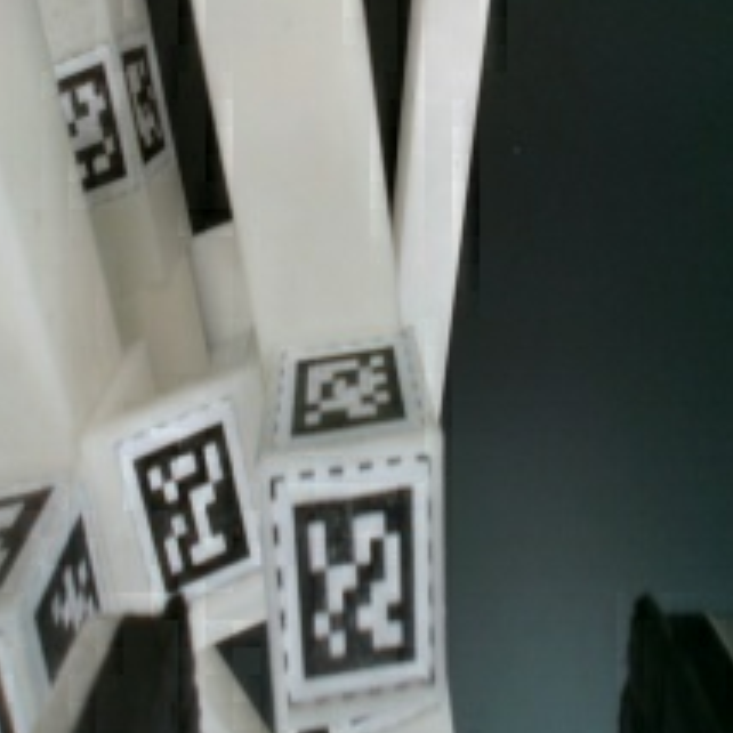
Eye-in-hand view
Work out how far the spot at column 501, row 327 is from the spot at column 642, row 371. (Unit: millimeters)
61

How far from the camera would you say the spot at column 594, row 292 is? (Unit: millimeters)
215

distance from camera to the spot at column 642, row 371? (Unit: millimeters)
223

